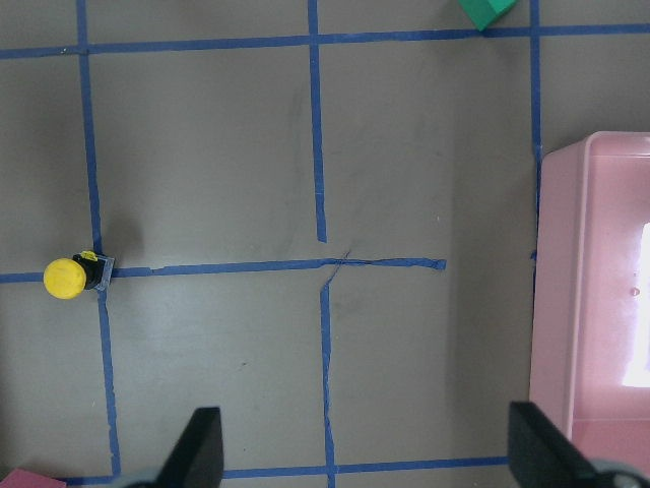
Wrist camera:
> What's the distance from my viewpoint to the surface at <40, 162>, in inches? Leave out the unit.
19.8
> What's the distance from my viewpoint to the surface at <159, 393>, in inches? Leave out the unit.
20.6
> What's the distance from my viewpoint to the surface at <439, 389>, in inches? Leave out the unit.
20.8
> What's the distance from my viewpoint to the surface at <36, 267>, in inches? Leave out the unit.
20.1
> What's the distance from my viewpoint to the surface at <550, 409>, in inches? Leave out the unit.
18.6
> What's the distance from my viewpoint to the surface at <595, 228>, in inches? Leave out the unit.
20.2
